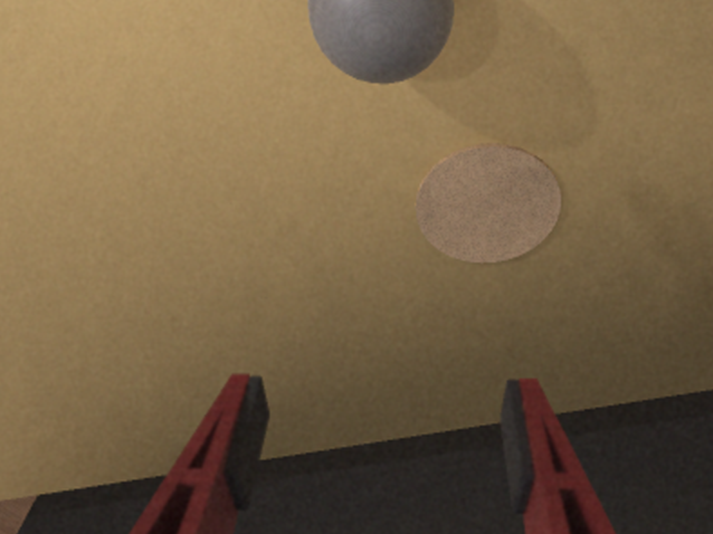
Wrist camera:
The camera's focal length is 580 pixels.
range to the coaster located at <487, 203> (m) ... 0.358
additional distance pixel <29, 89> beyond the ball located at <380, 6> (m) ... 0.117
larger camera distance pixel <697, 326> or pixel <435, 69> ... pixel <697, 326>
depth to pixel <426, 256> (m) ... 0.398
